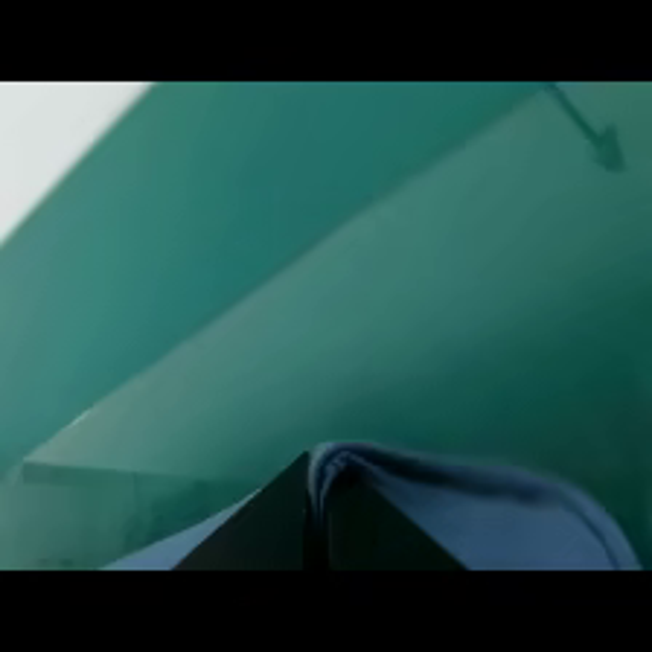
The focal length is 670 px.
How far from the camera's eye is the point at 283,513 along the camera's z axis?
0.13 meters

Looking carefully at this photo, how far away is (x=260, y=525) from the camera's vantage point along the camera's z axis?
123 millimetres

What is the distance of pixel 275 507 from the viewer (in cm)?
13.1
